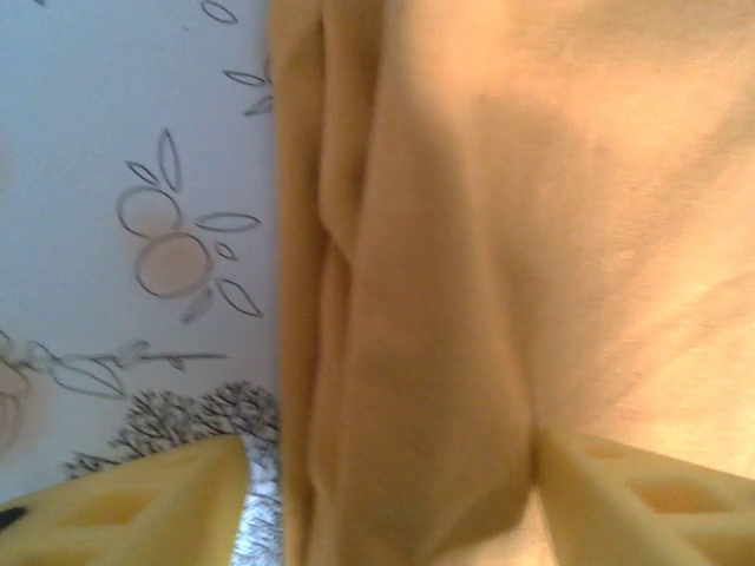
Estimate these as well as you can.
<question>Tool tip moves 40 mm along its heading. Still short of the cloth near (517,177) afterwards? Write 1 for yes and 0 for no.</question>
<answer>0</answer>
<question>Which way is the cloth, left or right of the gripper jaws? Use a full sentence.</question>
<answer>To center on the cloth, the arm must translate right.</answer>
